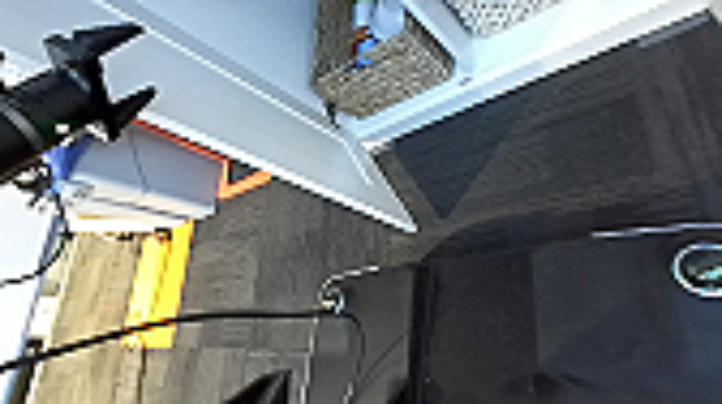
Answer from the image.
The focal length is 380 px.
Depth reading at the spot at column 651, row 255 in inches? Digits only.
16.6
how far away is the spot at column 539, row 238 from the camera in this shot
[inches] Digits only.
30.6
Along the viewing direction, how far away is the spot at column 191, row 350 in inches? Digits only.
60.0
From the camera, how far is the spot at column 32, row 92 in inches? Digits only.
14.3
